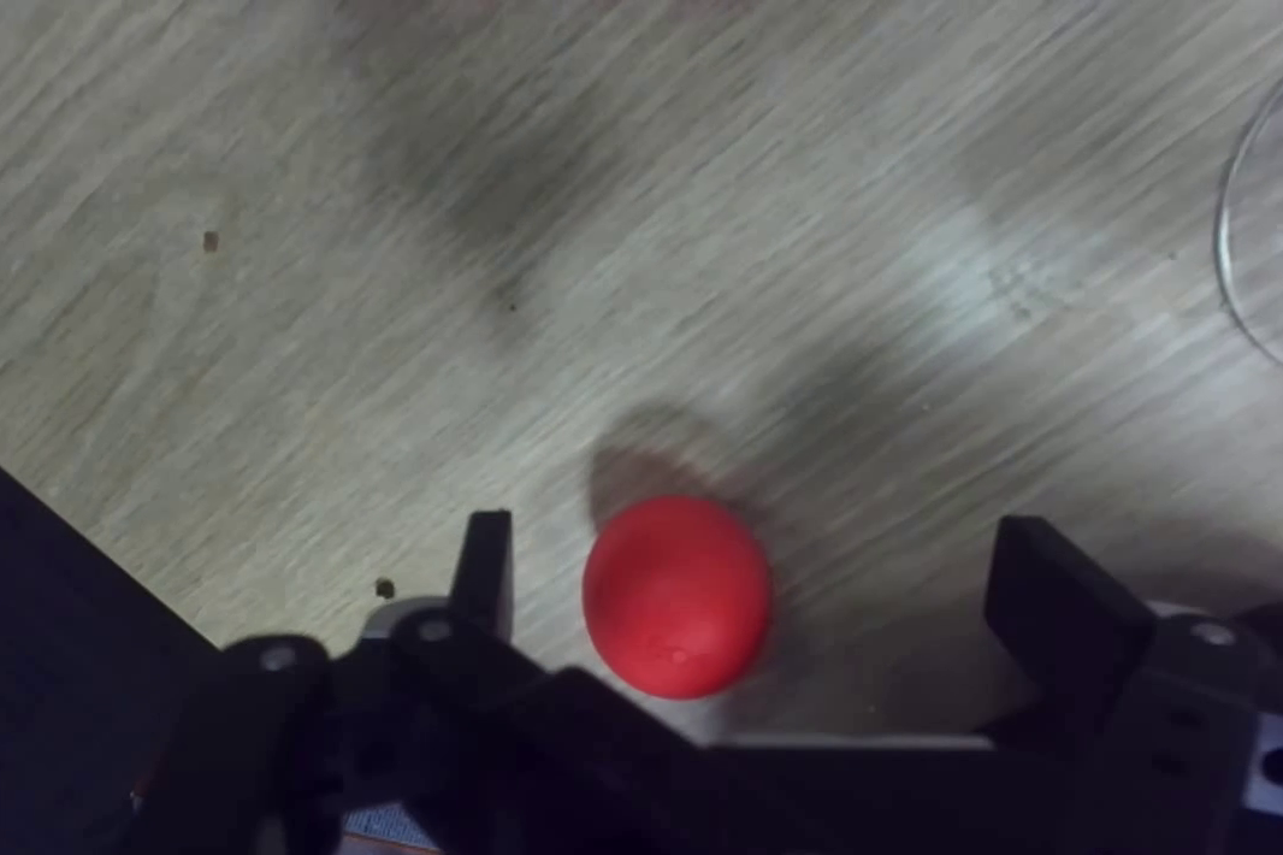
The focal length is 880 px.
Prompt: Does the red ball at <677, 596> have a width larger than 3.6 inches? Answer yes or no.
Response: no

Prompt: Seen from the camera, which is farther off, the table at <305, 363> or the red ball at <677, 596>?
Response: the table

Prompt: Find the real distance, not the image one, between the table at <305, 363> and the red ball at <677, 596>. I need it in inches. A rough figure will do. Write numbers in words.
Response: four inches

